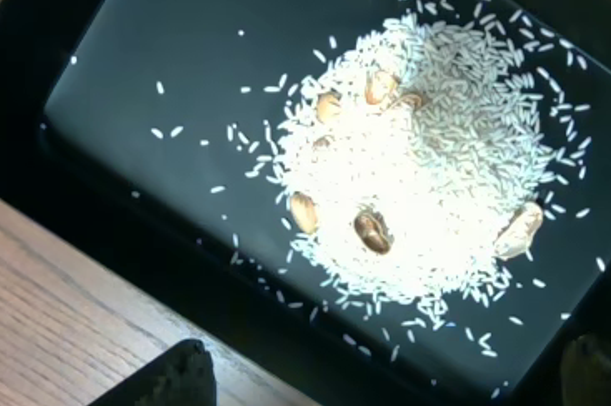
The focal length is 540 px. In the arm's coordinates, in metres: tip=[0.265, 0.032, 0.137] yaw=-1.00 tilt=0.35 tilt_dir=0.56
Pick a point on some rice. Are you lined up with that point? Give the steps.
Rice: pixel (413, 160)
Going straight down, the gripper lands at: (380, 221)
Gap right in the image ~ 0.014 m
Gap up in the image ~ 0.027 m
Image right, in the arm's axes = (cos(yaw), sin(yaw)) = (cos(-1.00), sin(-1.00)) = (0.540, -0.841)
Image up, in the arm's axes = (-sin(yaw), cos(yaw)) = (0.841, 0.540)
Move = gap right * image right + gap up * image up = 0.014 * (0.540, -0.841) + 0.027 * (0.841, 0.540) = (0.030, 0.003) m
New position = tip + move = (0.265, 0.032) + (0.030, 0.003) = (0.295, 0.035) m
Distance to move = sqrt(0.030**2 + 0.003**2) = 0.030 m
Lined up (within 0.02 m)? 0.030 >= 0.02, so no
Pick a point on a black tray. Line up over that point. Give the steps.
Black tray: pixel (97, 59)
Going straight down, the gripper lands at: (380, 221)
Gap right in the image ~ -0.124 m
Gap up in the image ~ 0.069 m
Image right, in the arm's axes = (cos(yaw), sin(yaw)) = (cos(-1.00), sin(-1.00)) = (0.540, -0.841)
Image up, in the arm's axes = (-sin(yaw), cos(yaw)) = (0.841, 0.540)
Move = gap right * image right + gap up * image up = -0.124 * (0.540, -0.841) + 0.069 * (0.841, 0.540) = (-0.009, 0.142) m
New position = tip + move = (0.265, 0.032) + (-0.009, 0.142) = (0.256, 0.174) m
Distance to move = sqrt((-0.009)**2 + 0.142**2) = 0.142 m
Lined up already (within 0.02 m)? 0.142 >= 0.02, so no
